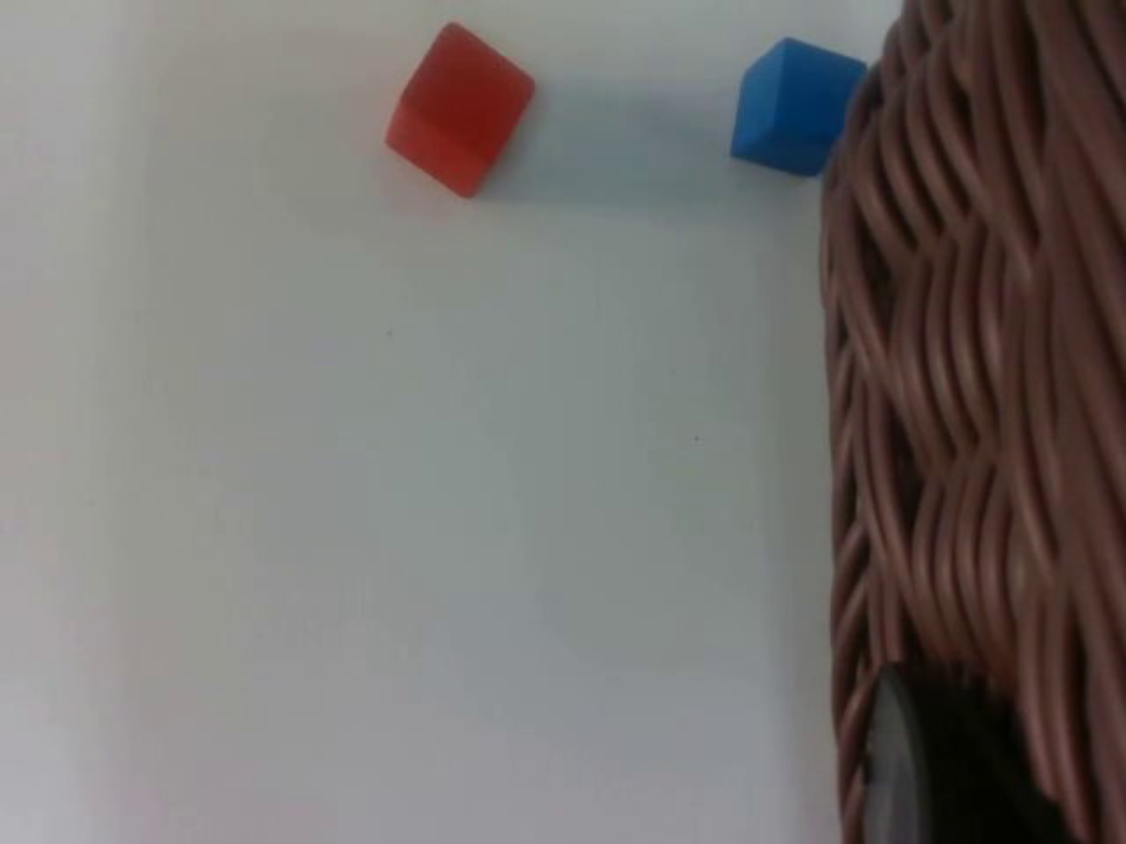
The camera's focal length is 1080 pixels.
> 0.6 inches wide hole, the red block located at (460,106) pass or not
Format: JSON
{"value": false}
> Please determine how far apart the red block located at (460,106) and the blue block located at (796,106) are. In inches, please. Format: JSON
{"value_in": 4.1}
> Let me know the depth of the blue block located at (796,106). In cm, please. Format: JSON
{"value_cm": 32.5}
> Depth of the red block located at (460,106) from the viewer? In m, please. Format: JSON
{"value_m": 0.290}
